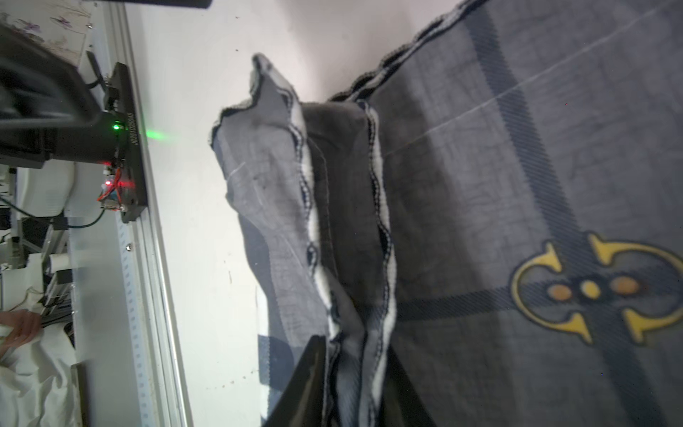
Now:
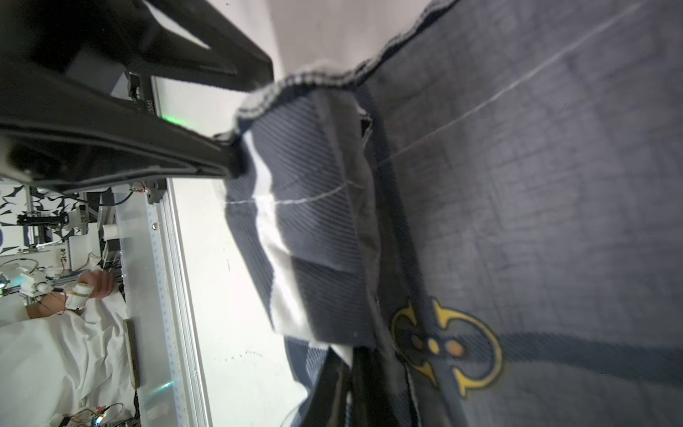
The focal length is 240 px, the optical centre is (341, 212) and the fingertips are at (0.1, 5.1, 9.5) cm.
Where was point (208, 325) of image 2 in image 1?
[199, 350]
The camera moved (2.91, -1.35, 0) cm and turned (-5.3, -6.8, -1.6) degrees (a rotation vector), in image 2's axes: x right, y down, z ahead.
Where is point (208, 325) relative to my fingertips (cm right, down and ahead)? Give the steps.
Match in image 1: (199, 350)
Lens distortion: small
Corrected for the turn = (199, 350) rotated by (5.3, 6.8, 1.6) degrees = (237, 312)
Parallax in x = 237 - 208 = 29 px
Pixels from centre = 237 - 341 = -104 px
Depth = (focal length * move right - pixels from centre * move ahead) / parallax = (240 * 2.91 - (-104) * 0) / 29 = (698.4 - 0) / 29 = 698.4 / 29 = 24.1 cm
Right of the camera: about -13.4 cm
Down from the camera: about 10.6 cm
Offset = (right, down, depth) - fingertips = (-13.4, 10.6, 24.1) - (0.1, 5.1, 9.5) = (-13.5, 5.5, 14.6) cm
Between the fingers? no
